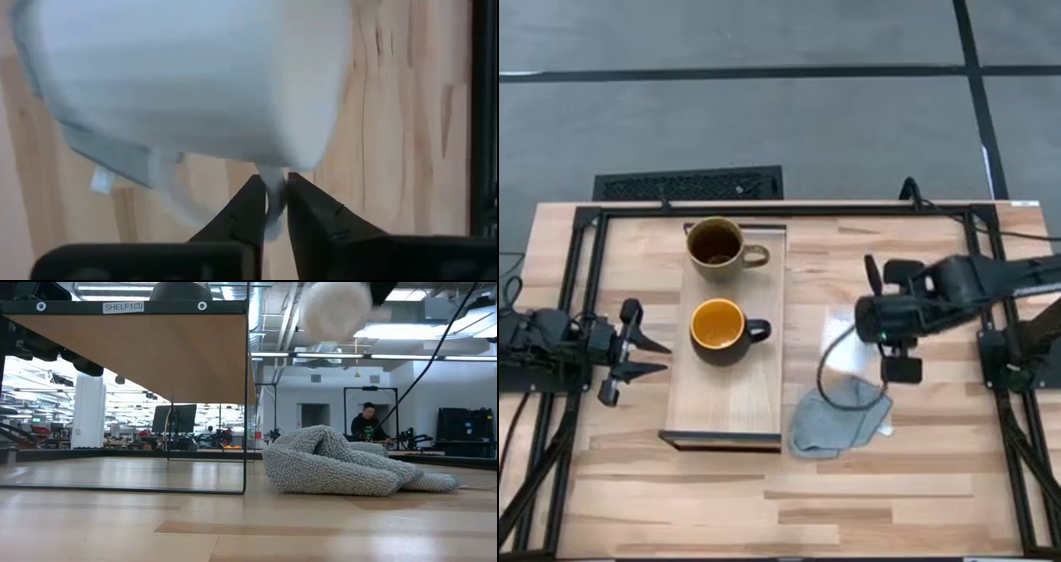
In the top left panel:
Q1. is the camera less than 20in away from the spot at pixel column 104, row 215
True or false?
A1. true

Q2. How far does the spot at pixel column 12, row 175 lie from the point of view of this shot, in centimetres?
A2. 28.7cm

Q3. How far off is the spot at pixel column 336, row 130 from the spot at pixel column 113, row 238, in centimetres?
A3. 30.3cm

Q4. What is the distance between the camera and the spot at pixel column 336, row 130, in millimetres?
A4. 360mm

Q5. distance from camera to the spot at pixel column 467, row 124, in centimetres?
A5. 40.0cm

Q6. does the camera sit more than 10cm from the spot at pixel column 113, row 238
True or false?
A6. true

